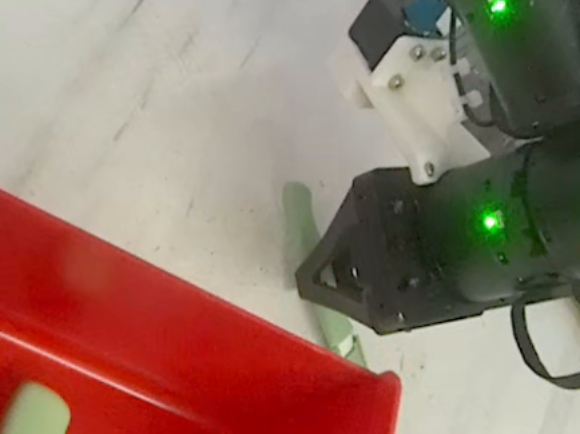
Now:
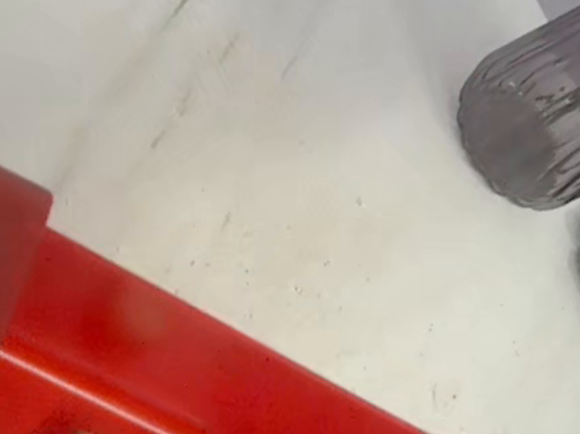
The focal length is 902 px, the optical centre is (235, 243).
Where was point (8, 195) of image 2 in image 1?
out of view
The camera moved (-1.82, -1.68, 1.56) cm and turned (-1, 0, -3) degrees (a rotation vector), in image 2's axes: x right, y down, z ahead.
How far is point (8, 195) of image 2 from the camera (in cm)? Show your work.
In image 1: out of view, so can't triangulate
Depth ≈ 16.4 cm
